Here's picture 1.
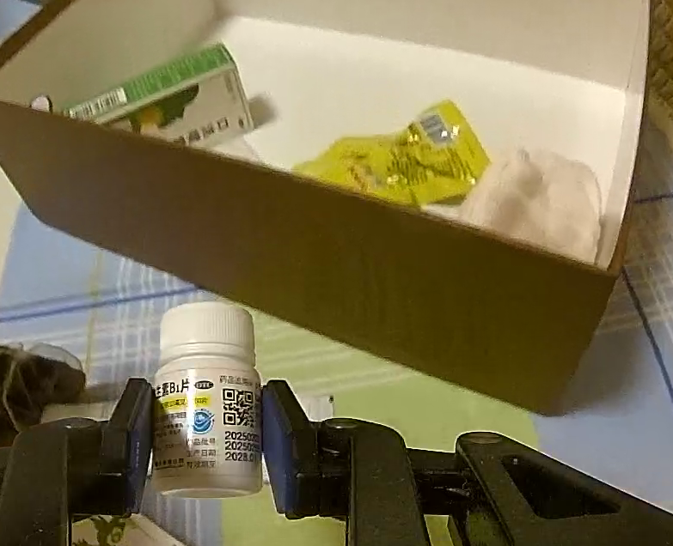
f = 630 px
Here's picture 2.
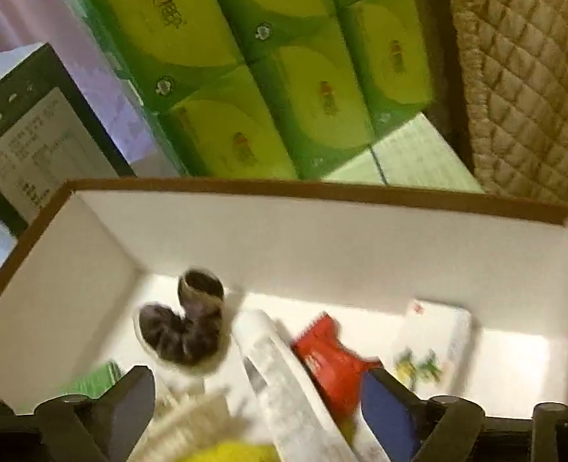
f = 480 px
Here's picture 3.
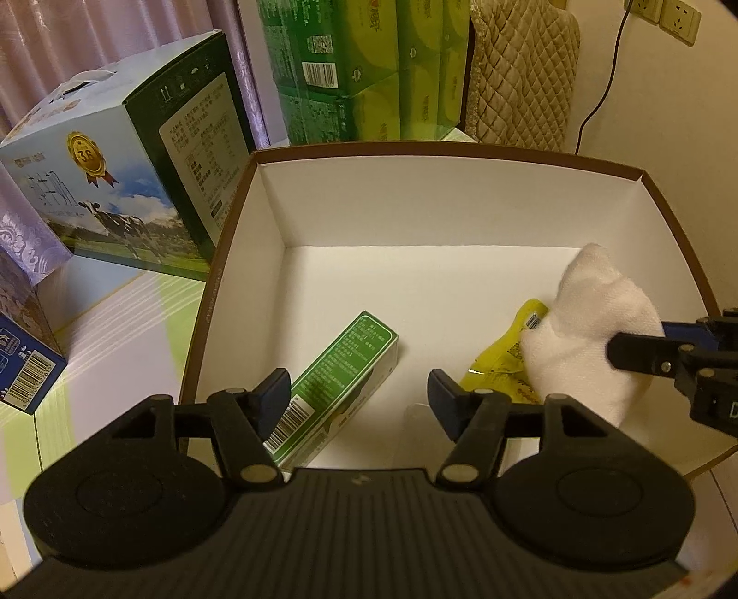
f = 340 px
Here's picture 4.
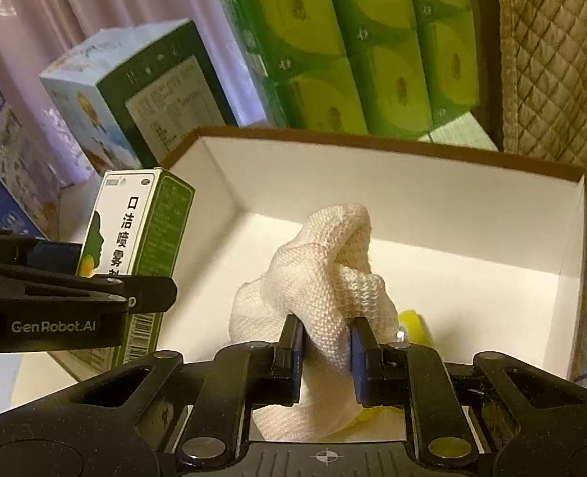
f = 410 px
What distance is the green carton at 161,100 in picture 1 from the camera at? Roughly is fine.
37 centimeters
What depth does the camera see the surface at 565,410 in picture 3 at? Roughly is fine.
8 centimeters
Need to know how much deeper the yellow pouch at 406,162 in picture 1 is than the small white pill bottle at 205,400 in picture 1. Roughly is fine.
23 centimeters
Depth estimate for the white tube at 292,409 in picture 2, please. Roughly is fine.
26 centimeters
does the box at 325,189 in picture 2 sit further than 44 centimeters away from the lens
No
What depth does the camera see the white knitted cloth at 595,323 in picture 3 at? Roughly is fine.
14 centimeters
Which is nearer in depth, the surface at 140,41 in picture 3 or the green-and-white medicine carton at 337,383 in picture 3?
The green-and-white medicine carton at 337,383 in picture 3
